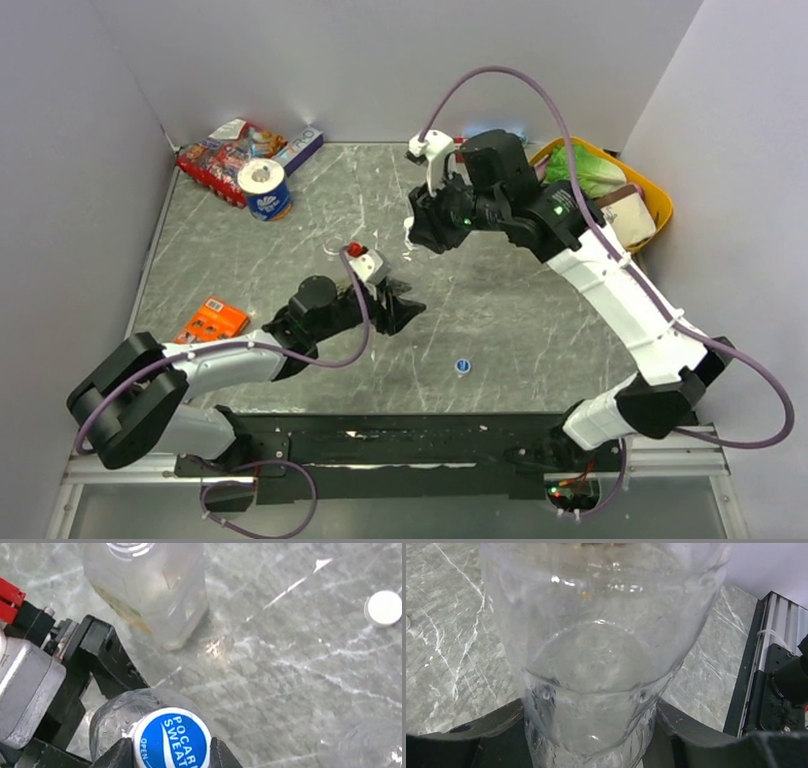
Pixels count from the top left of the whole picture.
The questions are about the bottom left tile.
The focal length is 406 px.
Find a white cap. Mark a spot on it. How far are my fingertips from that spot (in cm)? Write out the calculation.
Where the fingertips would meet: at (170, 750), depth ≈ 14.9 cm
White cap: at (383, 608), depth ≈ 44.9 cm
Forward = object depth - fingertip depth = 44.9 - 14.9 = 30.0 cm
Right of the fingertips ≈ 22.8 cm
Down from the fingertips ≈ -12.1 cm
Straight-line distance = √(forward² + right² + down²) = √(30.0² + 22.8² + (-12.1)²) = 39.6 cm
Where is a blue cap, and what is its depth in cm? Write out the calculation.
Pixel: (171, 747)
Edges: (135, 748), (209, 748)
Size in the image = 209 - 135 = 74 px
Real size ≈ 2.6 cm
Depth = focal length × real size / size in the image = 406 × 2.6 / 74 = 14.3 cm
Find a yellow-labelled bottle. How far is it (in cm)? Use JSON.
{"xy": [146, 563], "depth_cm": 28.4}
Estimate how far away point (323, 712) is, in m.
0.46
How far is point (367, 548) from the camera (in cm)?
46.6
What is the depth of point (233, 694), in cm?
46.8
